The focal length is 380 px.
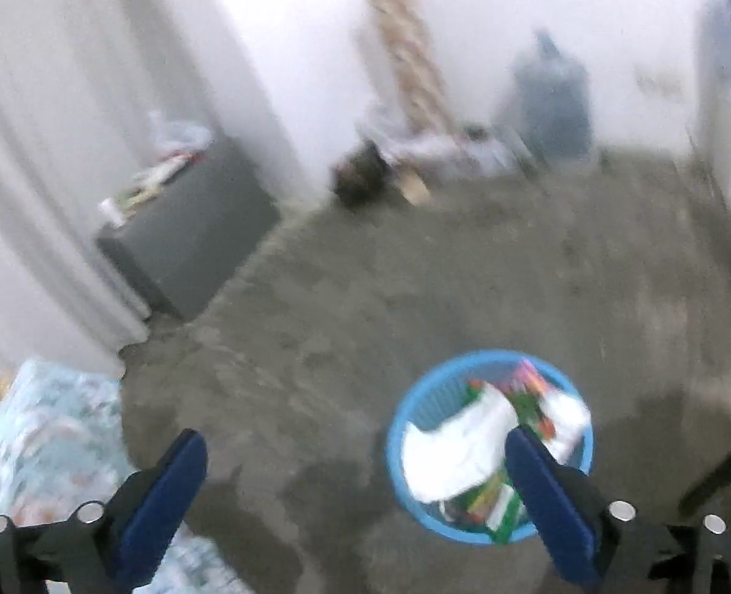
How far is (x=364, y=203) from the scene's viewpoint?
1242 millimetres

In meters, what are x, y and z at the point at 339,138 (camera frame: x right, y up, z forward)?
(-0.109, 0.688, 1.521)

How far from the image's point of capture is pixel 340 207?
4.179 feet

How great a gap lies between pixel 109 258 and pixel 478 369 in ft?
3.739

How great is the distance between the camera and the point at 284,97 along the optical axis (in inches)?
48.21

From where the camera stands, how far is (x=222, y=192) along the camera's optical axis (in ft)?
3.953

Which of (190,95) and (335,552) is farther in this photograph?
(190,95)

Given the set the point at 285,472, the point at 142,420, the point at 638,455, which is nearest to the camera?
the point at 638,455

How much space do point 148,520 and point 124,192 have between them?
128.1 centimetres

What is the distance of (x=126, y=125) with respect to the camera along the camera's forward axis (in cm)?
111.4

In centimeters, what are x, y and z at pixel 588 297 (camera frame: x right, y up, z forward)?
(49.5, 0.9, 73.0)

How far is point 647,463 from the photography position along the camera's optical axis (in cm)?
46.2

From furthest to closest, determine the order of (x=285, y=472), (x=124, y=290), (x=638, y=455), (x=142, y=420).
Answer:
(x=124, y=290), (x=142, y=420), (x=285, y=472), (x=638, y=455)

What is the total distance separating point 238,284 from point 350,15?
1286mm

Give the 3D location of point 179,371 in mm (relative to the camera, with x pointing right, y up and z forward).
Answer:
(-524, -203, 953)

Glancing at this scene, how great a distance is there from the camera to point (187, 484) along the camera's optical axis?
0.085 meters

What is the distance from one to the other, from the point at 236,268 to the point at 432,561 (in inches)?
44.40

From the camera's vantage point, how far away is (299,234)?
48.56 inches

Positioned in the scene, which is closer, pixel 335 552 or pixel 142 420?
pixel 335 552

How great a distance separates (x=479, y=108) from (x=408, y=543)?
1444mm

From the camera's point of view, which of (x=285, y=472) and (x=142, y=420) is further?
(x=142, y=420)

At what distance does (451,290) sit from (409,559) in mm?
586

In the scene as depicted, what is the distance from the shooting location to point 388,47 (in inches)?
44.39
